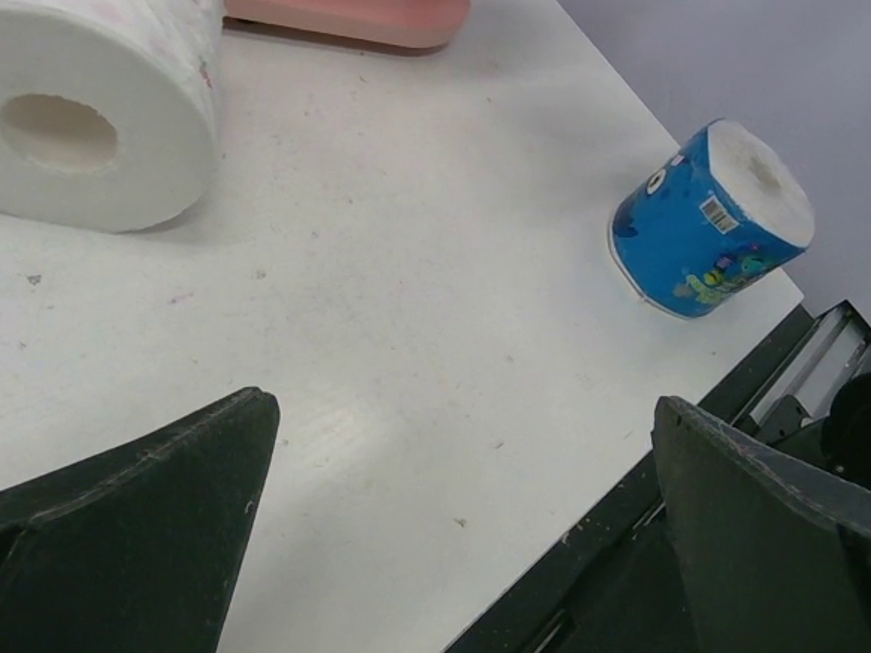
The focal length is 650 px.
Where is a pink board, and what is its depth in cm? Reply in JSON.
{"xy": [383, 3], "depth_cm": 45.2}
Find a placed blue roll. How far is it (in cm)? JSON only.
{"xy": [713, 223], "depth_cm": 41.9}
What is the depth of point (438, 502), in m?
0.31
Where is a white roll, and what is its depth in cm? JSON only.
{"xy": [41, 63], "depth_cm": 21.6}
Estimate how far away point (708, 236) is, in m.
0.43
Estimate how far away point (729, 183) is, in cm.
41.3
